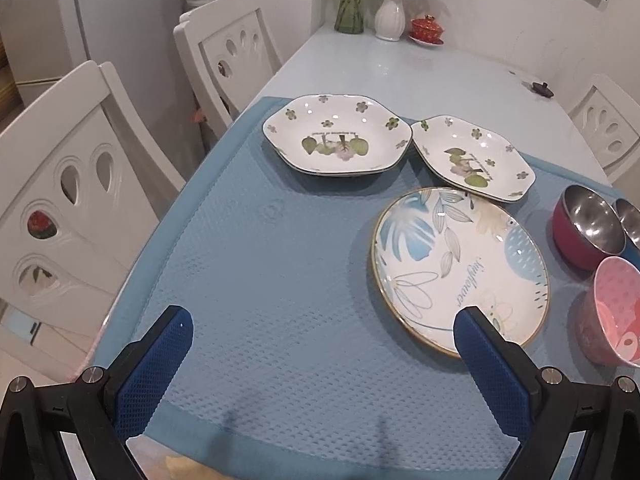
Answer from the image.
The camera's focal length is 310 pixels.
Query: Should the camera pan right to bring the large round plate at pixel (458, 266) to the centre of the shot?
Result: yes
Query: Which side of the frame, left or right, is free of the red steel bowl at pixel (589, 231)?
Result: left
